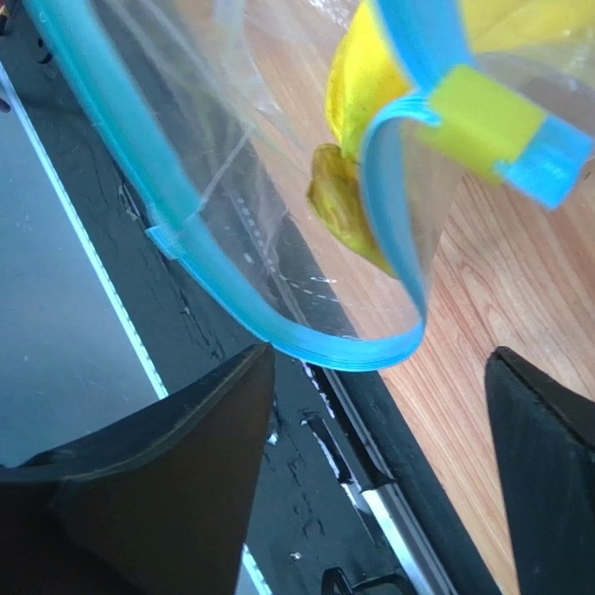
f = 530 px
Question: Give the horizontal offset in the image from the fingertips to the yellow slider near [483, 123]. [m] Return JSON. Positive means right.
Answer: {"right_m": 0.015}

